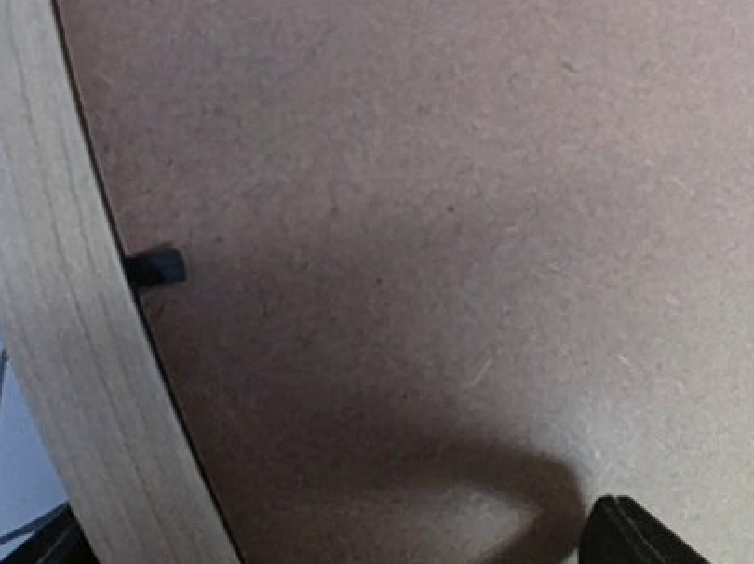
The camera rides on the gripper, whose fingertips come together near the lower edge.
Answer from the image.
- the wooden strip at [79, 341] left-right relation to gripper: left
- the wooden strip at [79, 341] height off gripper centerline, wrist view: 4.4 centimetres up
